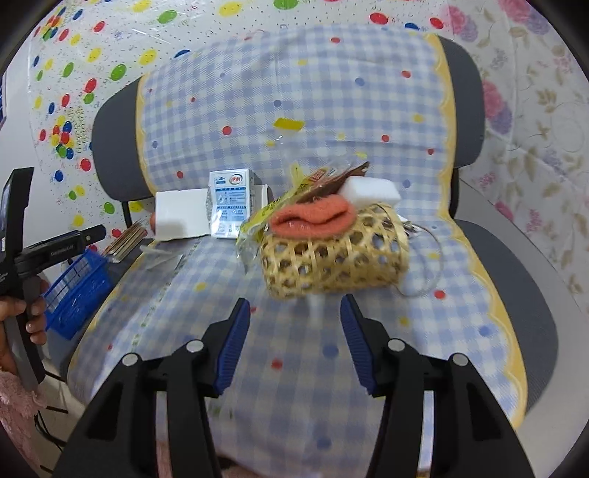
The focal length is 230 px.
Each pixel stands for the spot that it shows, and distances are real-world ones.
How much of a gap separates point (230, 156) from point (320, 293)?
0.258 metres

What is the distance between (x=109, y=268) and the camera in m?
0.343

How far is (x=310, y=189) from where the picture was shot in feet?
0.701

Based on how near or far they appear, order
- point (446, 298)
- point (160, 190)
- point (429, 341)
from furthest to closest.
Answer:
point (160, 190)
point (446, 298)
point (429, 341)

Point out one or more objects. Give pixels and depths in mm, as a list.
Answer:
- checked cloth [331,110]: 297 mm

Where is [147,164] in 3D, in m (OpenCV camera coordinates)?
(-0.291, -0.167, 0.359)

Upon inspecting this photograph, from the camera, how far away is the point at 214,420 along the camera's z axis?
5.66 inches

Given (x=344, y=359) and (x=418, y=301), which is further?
(x=418, y=301)

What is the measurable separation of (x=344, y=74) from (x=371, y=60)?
0.183ft

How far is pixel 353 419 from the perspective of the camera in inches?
5.48

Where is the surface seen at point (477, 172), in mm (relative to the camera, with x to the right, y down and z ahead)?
(522, -214, 462)

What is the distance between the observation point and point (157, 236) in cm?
34.6

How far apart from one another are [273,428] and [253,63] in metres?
0.454

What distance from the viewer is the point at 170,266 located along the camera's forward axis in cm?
32.5

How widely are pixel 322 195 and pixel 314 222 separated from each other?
57mm

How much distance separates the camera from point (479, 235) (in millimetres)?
280

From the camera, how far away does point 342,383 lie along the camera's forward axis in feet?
0.542

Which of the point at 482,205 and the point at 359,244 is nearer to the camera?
the point at 359,244
